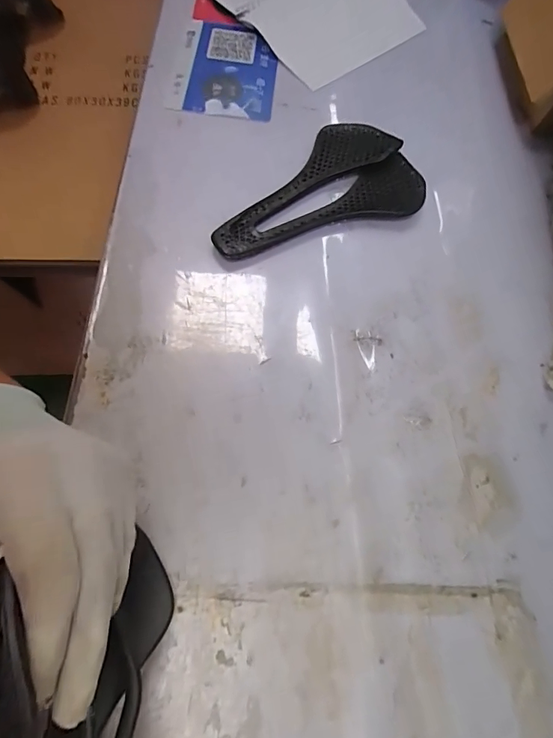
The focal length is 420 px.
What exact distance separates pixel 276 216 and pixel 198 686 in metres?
0.365

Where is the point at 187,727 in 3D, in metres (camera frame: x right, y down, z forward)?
(-0.054, 0.210, 0.282)

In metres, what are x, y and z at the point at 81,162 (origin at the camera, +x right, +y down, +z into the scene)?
(-0.283, -0.305, 0.566)

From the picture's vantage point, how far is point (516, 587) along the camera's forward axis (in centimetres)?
32.4

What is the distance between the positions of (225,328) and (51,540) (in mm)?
211

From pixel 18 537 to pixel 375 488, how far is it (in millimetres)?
239

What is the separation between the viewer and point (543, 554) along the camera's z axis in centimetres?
33.3

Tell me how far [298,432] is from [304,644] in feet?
0.444

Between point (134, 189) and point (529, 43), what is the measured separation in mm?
477

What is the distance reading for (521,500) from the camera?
1.121 ft

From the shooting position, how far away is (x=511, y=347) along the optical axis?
1.239 feet

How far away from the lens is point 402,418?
354 mm

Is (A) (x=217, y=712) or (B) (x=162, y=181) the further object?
(B) (x=162, y=181)

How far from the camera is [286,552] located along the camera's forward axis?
0.316 metres

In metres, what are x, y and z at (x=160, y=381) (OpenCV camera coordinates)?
(-0.095, 0.005, 0.343)

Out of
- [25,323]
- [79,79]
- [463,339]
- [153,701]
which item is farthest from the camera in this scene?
[79,79]

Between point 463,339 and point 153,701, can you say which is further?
point 463,339

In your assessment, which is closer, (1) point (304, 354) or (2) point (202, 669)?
(2) point (202, 669)

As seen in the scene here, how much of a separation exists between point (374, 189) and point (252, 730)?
43.1cm

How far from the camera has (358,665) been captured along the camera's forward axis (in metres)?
0.300

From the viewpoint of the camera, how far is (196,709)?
28.5cm

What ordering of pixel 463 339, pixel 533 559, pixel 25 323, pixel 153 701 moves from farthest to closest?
1. pixel 25 323
2. pixel 463 339
3. pixel 533 559
4. pixel 153 701

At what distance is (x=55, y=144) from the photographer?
59.6cm
